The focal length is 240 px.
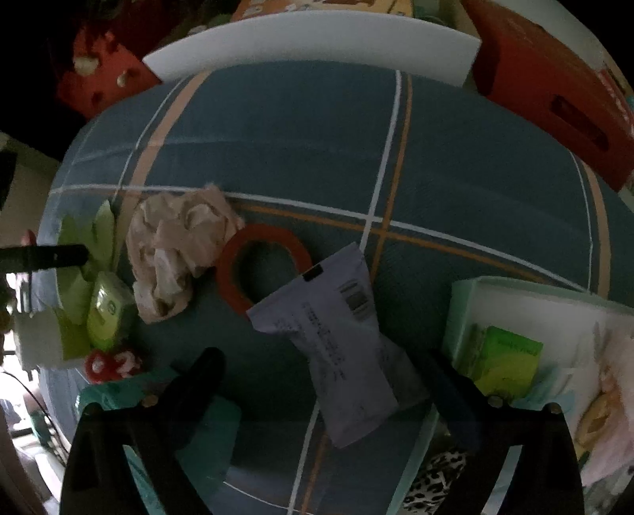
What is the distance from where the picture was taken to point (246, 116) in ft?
0.499

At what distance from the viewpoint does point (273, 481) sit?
128 mm

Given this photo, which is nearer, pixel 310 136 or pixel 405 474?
pixel 405 474

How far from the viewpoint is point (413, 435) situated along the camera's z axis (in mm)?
120

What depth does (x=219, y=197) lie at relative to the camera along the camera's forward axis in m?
0.132

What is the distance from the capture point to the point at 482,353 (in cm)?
10.0

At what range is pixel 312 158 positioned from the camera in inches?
5.58

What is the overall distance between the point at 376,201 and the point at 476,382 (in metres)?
0.114

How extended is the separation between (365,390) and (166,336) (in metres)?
0.137

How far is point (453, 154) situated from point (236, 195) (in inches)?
5.83

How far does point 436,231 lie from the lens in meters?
0.129

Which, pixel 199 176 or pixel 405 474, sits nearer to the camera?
pixel 405 474

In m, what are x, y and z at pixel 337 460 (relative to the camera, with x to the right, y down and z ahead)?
(0.010, 0.116, 0.124)

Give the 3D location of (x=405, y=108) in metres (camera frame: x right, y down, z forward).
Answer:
(0.062, -0.125, 0.139)

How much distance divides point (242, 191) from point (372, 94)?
0.123 m

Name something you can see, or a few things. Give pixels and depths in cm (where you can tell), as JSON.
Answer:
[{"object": "red ring", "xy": [260, 270]}, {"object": "white board", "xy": [310, 46]}, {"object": "crumpled beige cloth", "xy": [173, 249], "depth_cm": 11.5}, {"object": "white soft pouch", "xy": [340, 341], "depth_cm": 10.0}]

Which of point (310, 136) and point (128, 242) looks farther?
point (310, 136)

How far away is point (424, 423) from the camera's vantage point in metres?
0.119
